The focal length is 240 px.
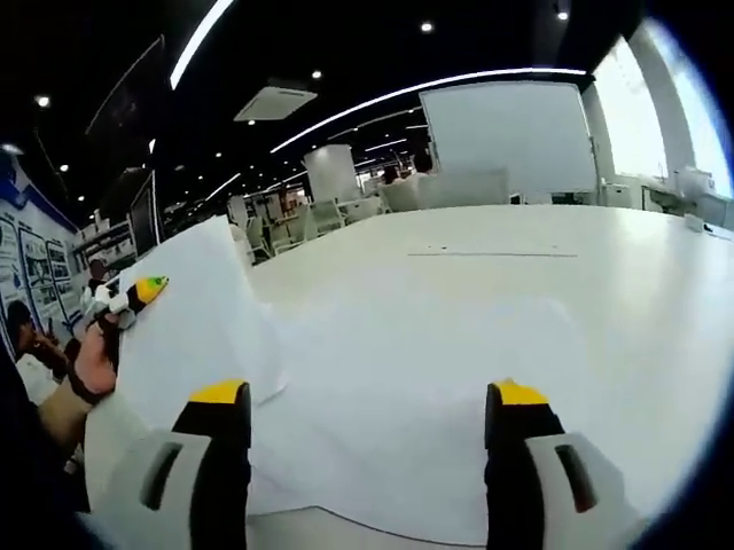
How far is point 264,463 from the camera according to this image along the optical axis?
0.345 feet

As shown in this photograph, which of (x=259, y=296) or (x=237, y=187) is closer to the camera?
(x=259, y=296)

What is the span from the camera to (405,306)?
262 mm

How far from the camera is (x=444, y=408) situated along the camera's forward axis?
0.13 metres

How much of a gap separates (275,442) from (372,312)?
0.564 feet

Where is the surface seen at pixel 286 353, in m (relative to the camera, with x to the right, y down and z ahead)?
(-0.080, 0.074, 0.222)

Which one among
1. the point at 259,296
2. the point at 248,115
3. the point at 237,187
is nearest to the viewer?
the point at 259,296

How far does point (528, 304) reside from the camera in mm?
202

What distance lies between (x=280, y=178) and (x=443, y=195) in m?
5.03

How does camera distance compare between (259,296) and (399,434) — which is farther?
(259,296)

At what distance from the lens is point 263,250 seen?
8.519 feet

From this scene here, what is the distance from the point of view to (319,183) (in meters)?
5.36

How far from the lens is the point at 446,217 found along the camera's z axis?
0.73m

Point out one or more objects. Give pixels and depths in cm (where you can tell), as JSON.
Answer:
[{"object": "white table", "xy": [596, 264]}, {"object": "raised paper sheets", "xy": [190, 328]}, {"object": "white pillar", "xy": [334, 174]}, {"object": "large white board", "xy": [512, 126], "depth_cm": 84.9}]

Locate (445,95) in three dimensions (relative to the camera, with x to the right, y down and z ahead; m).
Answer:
(0.394, -0.923, 0.915)

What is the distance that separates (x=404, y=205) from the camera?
226.2 cm

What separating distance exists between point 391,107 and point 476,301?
5412mm

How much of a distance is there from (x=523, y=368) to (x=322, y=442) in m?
0.14
